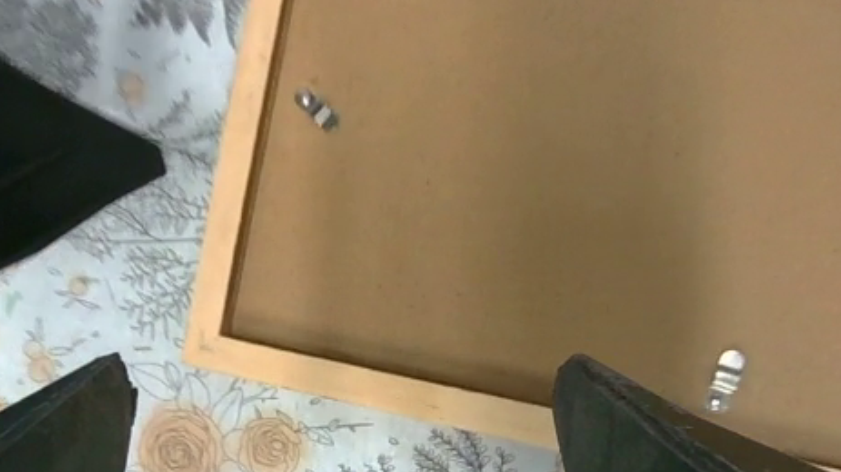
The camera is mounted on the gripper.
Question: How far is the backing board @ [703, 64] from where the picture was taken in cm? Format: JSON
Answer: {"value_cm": 28.1}

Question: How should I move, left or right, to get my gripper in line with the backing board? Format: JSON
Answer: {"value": "right"}

